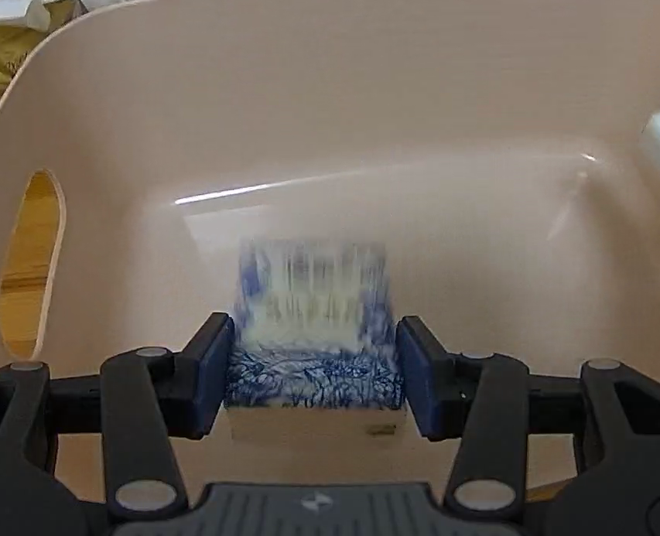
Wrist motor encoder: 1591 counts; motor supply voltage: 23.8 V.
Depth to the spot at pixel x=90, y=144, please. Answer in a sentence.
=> In camera coordinates, the spot at pixel x=90, y=144 has a depth of 24.3 cm.
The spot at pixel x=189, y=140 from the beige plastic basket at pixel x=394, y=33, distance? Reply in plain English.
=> Straight-line distance, the spot at pixel x=189, y=140 to the beige plastic basket at pixel x=394, y=33: 11.2 cm.
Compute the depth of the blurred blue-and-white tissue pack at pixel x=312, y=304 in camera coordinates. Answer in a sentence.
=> The distance from the camera to the blurred blue-and-white tissue pack at pixel x=312, y=304 is 14.6 cm.
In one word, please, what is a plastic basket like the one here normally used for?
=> Storage
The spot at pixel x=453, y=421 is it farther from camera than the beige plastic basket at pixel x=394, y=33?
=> No
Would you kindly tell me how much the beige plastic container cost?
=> I'm sorry, but I can't tell its price from the photo.
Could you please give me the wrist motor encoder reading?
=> The wrist motor encoder reads 1591 counts.
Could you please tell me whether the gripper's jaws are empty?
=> No, they are not.
